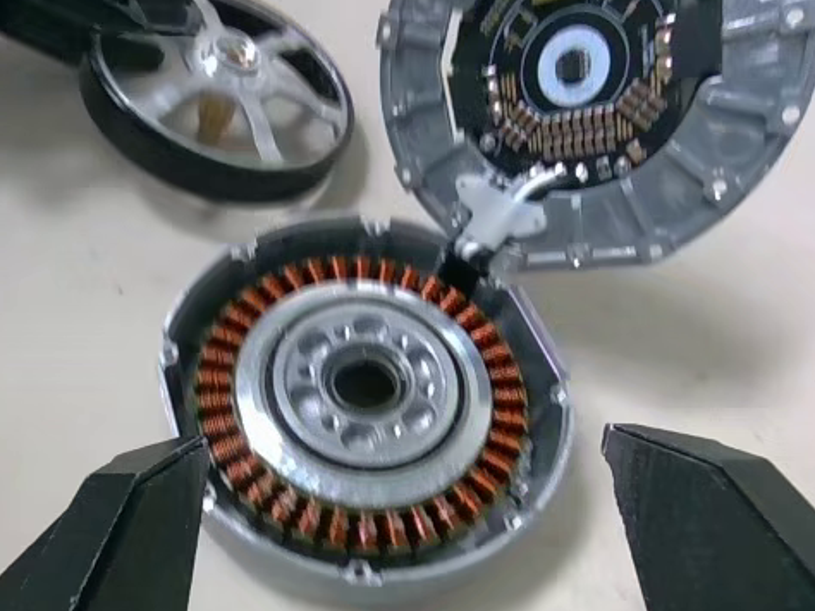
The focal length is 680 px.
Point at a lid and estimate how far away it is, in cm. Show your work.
Pixel: (611, 95)
Edge pixels: (386, 119), (802, 119)
Apparent size = 802 - 386 = 416 px
True size ≈ 8.8 cm
Distance from the camera = focal length × true size / apparent size = 680 × 8.8 / 416 = 14.4 cm
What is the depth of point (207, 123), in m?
0.21
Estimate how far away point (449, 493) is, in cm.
14.9
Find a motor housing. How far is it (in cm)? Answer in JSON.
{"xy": [365, 398], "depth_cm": 15.7}
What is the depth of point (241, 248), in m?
0.17
